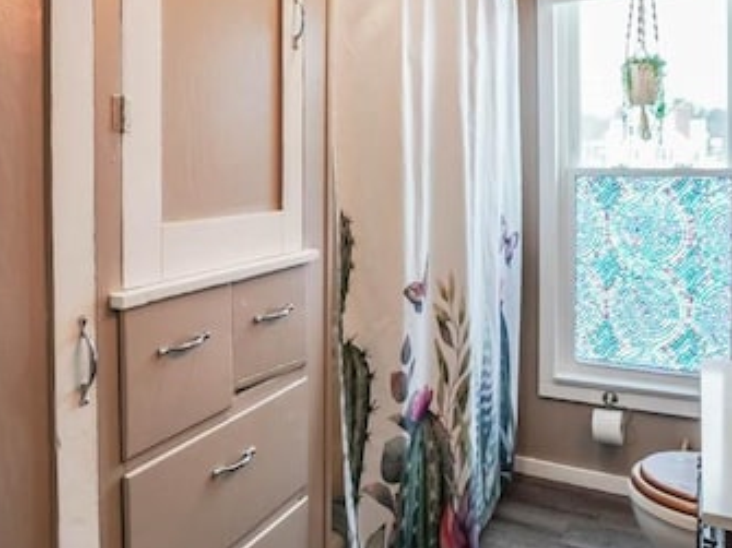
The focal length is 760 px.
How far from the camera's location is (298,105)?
1.52 metres

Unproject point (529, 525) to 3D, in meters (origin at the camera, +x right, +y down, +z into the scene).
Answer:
(0.58, 0.89, 2.81)

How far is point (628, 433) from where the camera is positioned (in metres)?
3.02

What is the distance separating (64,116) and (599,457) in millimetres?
2649

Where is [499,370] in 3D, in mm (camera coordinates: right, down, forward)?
(466, 336, 2754)

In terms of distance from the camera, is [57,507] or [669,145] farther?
[669,145]

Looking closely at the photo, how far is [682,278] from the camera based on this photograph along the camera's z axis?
293 cm

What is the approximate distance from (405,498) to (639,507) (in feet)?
2.17

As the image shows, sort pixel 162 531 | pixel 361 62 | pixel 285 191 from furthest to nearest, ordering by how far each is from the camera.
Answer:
pixel 361 62 > pixel 285 191 > pixel 162 531

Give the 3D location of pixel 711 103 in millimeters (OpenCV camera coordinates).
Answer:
(1244, -623, 2815)

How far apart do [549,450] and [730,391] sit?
164 cm

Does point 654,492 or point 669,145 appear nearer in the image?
point 654,492

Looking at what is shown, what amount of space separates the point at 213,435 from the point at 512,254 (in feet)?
5.96

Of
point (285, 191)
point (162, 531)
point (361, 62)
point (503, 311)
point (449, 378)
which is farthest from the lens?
point (503, 311)

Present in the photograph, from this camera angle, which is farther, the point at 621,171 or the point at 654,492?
the point at 621,171

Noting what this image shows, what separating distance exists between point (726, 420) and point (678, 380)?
163cm

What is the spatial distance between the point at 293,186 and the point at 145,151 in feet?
1.49

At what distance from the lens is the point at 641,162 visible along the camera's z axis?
116 inches

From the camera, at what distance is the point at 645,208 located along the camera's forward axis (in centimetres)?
296

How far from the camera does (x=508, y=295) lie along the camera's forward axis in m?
2.86

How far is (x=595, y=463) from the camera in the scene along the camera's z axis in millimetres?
3089

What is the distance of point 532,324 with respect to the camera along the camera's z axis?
3.14 metres

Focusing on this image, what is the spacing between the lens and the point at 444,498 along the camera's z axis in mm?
2221
